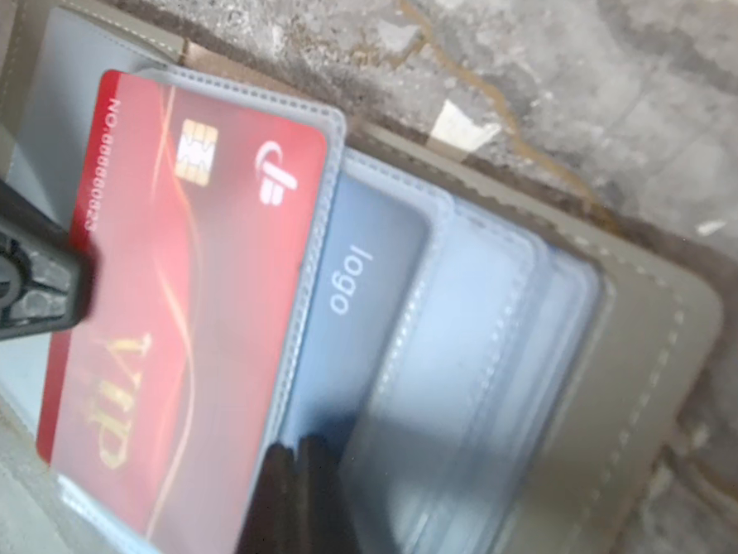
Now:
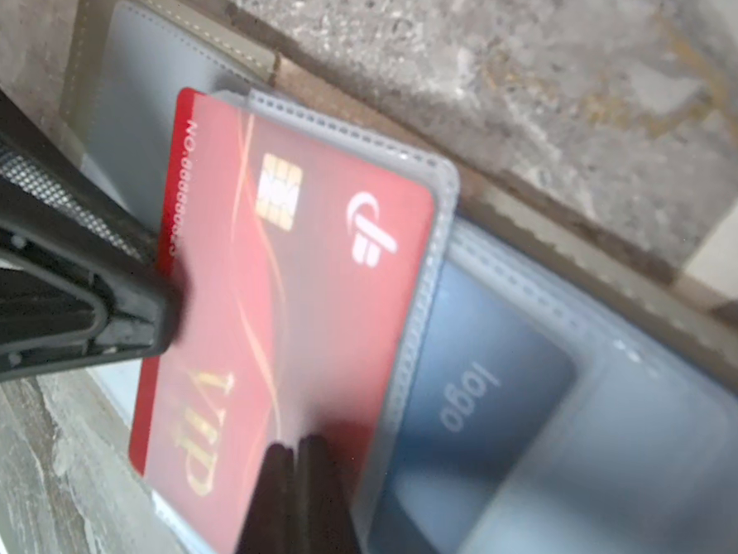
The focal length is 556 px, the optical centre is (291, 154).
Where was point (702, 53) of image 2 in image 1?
[416, 7]
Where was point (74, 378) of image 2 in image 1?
out of view
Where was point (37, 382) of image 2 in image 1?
out of view
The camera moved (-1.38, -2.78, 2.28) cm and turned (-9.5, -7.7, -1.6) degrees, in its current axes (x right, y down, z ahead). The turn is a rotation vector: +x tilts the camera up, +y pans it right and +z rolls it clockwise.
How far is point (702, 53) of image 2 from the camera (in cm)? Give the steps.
Match in image 1: (416, 7)
Lens distortion: small, but non-square pixels can throw off triangulation
Depth by eye ≈ 6.7 cm
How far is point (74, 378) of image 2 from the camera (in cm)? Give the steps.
Match in image 1: out of view, so can't triangulate
Depth by eye ≈ 16.7 cm
